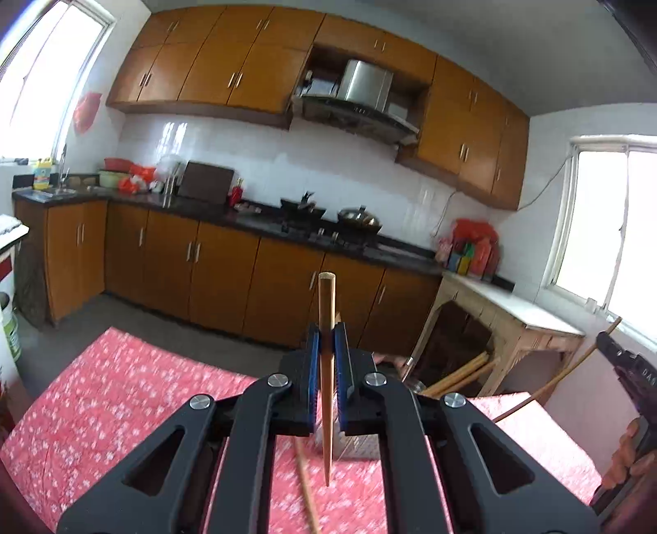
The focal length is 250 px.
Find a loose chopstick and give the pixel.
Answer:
(306, 489)

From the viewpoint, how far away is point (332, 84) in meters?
1.657

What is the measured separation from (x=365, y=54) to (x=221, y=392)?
1982mm

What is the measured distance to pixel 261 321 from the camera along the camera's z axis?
1.516m

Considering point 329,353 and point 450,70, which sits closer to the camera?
point 329,353

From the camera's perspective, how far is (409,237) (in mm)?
2066

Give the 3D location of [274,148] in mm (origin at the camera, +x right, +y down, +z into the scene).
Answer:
(-414, -913, 1771)

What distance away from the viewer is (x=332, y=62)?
4.797ft

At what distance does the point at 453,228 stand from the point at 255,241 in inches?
67.65

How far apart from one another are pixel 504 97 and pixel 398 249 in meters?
1.765

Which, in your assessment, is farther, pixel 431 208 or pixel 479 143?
pixel 431 208

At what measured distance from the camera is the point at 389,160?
6.187ft

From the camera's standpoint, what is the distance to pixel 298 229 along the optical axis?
158.8 cm

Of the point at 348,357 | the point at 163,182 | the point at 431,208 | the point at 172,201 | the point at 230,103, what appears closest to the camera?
the point at 348,357

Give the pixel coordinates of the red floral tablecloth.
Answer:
[123, 390]

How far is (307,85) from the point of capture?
1618 mm

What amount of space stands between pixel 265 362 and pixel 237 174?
1378 millimetres

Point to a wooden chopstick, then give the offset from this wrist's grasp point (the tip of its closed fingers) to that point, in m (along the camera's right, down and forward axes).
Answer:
[327, 312], offset (0.000, -0.014, -0.018)

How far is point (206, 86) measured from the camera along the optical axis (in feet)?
4.078

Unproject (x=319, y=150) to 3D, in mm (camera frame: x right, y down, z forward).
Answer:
(-64, -900, 1812)
